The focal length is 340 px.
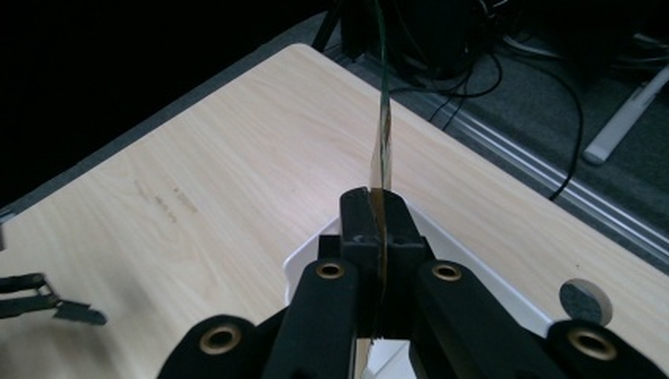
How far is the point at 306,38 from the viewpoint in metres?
1.376

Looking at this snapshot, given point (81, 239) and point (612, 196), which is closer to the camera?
point (81, 239)

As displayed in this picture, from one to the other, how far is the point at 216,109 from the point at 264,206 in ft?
0.631

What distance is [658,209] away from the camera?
1.072 meters

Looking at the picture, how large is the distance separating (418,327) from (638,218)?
136.1 cm

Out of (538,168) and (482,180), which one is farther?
(538,168)

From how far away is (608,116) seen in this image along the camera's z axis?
49.99 inches

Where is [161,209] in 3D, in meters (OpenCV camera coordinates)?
(-0.219, 0.024, 0.435)

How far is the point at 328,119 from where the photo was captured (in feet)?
1.625

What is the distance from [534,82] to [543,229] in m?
1.243

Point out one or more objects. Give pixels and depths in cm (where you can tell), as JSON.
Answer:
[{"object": "tray", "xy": [303, 256]}, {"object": "small round disc", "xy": [586, 300], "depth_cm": 36.2}]

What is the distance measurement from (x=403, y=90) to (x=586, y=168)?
713mm

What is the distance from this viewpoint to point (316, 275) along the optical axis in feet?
0.228

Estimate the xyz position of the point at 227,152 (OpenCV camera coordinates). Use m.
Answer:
(-0.146, -0.053, 0.475)

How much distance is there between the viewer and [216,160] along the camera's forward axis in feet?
1.541

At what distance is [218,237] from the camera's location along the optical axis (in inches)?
16.09

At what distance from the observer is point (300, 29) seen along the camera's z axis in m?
1.391

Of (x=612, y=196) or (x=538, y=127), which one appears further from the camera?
(x=538, y=127)
